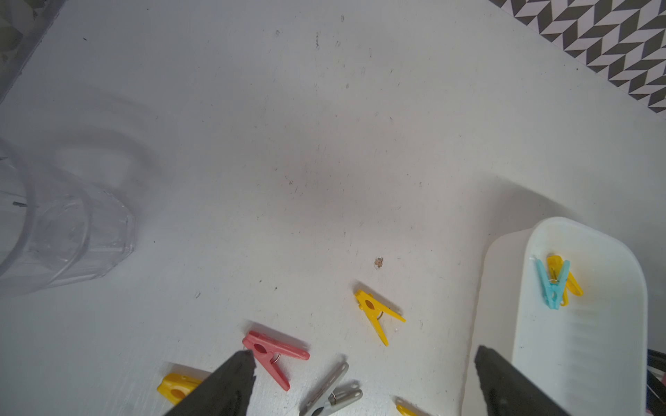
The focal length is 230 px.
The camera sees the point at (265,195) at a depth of 22.5cm.
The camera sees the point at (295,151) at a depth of 23.9cm.
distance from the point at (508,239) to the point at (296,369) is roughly 25.3cm
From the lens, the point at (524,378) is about 7.1cm away.
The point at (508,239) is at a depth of 25.7cm.
